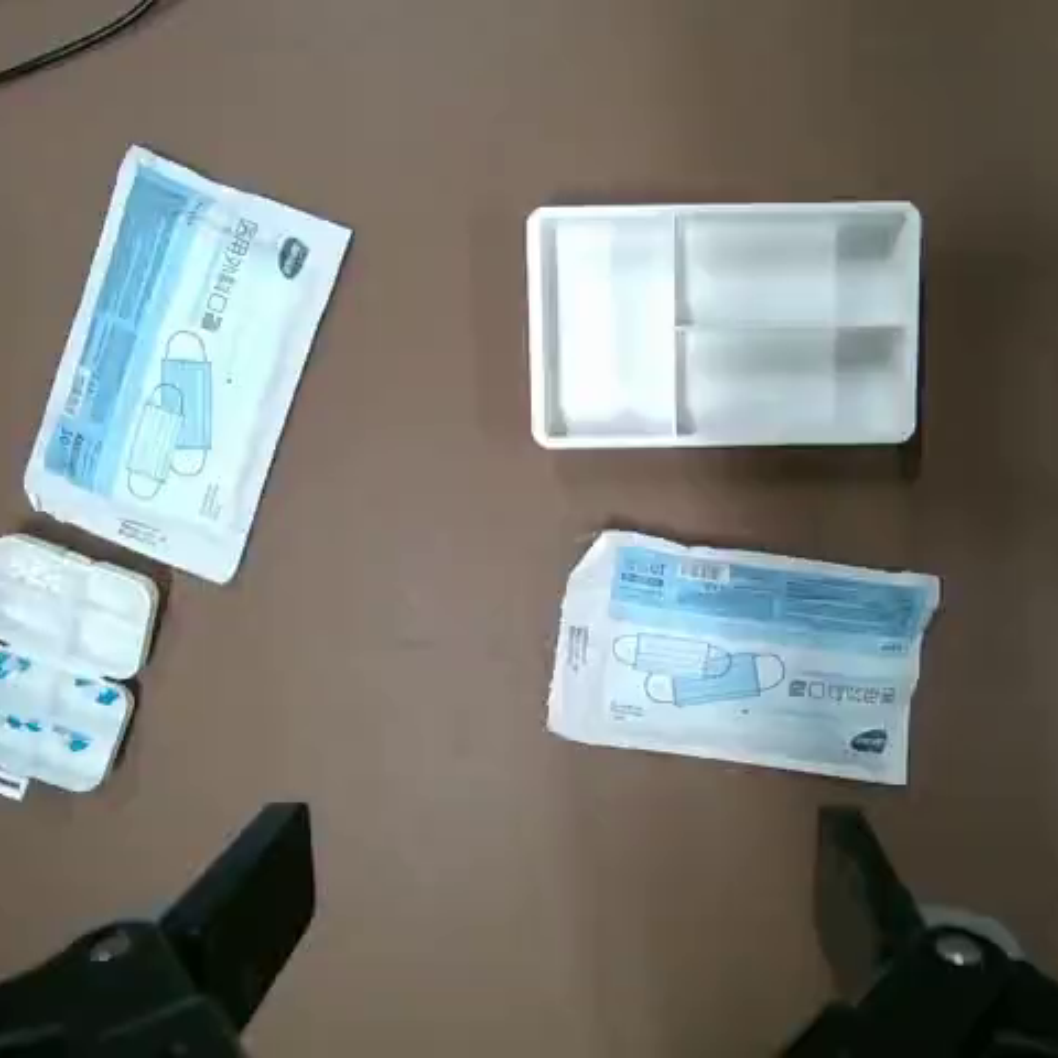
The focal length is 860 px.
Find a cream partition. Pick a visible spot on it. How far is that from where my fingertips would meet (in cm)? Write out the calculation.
Where the fingertips would meet: at (569, 818), depth ~ 15.6 cm
Cream partition: at (726, 327), depth ~ 54.5 cm
Forward = object depth - fingertip depth = 54.5 - 15.6 = 38.9 cm
Right of the fingertips ~ 8.0 cm
Down from the fingertips ~ -18.7 cm
Total distance = sqrt(forward**2 + right**2 + down**2) = sqrt(38.9**2 + 8.0**2 + (-18.7)**2) = 43.9 cm
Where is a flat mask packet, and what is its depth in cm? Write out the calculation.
Pixel: (743, 651)
Edge pixels: (559, 629), (916, 683)
Apparent size = sqrt((916 - 559)**2 + (683 - 629)**2) = 361 px
True size ~ 24.2 cm
Depth = focal length * true size / apparent size = 860 * 24.2 / 361 = 57.7 cm
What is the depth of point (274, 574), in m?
0.57
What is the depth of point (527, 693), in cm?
57.9
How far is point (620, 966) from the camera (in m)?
0.60
